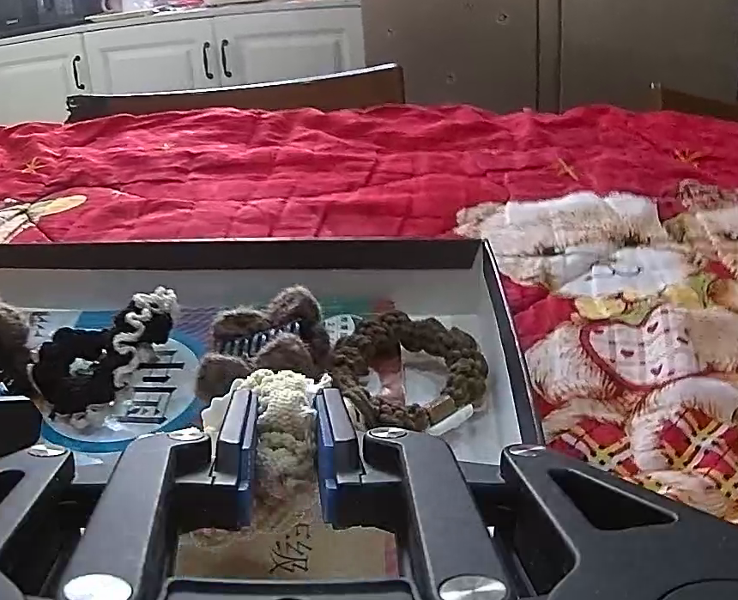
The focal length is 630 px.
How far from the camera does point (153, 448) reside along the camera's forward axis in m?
0.087

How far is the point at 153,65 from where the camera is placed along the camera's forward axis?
1774mm

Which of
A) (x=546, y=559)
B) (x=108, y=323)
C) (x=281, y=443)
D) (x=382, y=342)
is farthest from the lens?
(x=108, y=323)

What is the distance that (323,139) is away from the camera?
1.803 ft

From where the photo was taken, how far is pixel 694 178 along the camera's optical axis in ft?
1.475

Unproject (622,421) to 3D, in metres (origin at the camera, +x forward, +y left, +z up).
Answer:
(0.242, -0.103, -0.050)

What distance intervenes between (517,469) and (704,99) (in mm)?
742

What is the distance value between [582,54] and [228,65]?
1.015 m

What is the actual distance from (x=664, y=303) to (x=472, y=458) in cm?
15.1

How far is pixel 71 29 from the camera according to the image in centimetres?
172.5

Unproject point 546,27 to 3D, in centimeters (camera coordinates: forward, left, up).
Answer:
(129.3, -40.8, 59.2)

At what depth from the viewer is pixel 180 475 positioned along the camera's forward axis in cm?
8.9

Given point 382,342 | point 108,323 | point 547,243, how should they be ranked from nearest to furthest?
point 382,342, point 108,323, point 547,243

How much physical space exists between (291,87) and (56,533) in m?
0.786

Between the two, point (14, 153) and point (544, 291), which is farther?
point (14, 153)

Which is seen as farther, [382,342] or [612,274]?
[612,274]

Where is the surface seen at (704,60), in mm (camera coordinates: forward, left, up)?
(1278, -804, 534)

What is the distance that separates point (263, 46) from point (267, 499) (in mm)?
1796

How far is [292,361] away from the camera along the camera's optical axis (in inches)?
8.60

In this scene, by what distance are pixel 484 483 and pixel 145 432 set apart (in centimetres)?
18.0

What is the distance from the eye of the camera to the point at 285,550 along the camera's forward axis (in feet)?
0.615

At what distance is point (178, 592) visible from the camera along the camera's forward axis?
57 mm

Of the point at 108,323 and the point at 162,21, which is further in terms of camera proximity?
the point at 162,21
